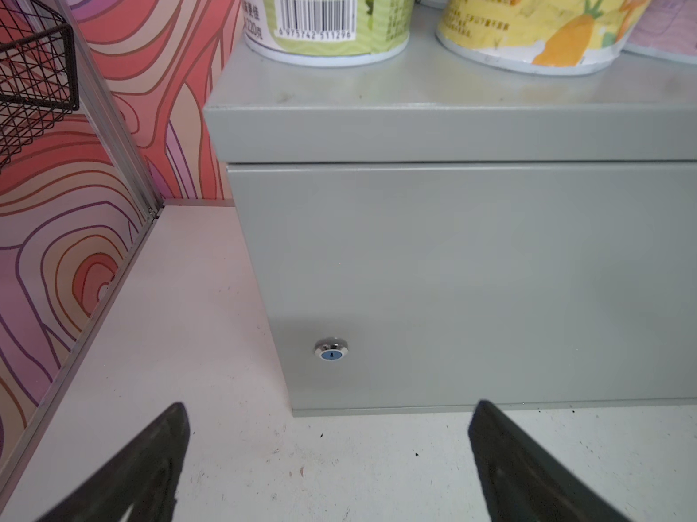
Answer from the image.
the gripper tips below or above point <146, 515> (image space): above
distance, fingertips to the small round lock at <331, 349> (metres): 0.13
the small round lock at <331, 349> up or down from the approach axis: down
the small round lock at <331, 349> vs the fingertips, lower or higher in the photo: higher
